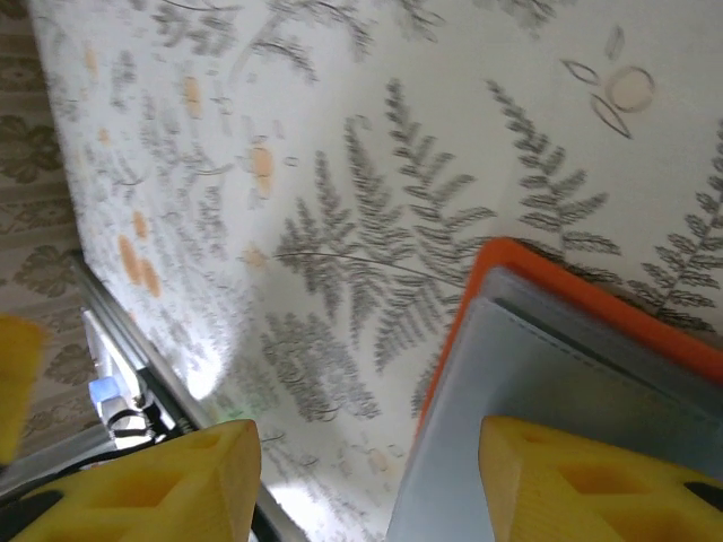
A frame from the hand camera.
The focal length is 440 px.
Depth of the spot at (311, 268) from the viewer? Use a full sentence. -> The spot at (311, 268) sits 16.5 cm from the camera.
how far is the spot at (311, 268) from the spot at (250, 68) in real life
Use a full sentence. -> The spot at (250, 68) and the spot at (311, 268) are 7.5 cm apart.
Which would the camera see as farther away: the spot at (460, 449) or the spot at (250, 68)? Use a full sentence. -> Comparing the spot at (460, 449) with the spot at (250, 68), the object at greater depth is the spot at (250, 68).
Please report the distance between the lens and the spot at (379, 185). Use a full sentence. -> The spot at (379, 185) appears at a camera distance of 12.9 cm.
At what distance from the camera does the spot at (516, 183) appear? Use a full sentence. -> In camera coordinates, the spot at (516, 183) has a depth of 9.8 cm.
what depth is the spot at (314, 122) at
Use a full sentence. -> Looking through the camera, the spot at (314, 122) is about 14.1 cm away.
